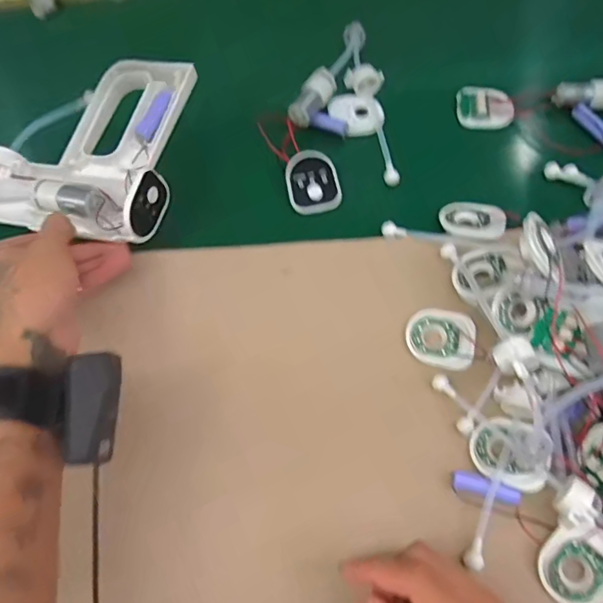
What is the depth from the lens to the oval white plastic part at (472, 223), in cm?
48.2
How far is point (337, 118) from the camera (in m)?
0.52
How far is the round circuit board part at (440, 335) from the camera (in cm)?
44.4
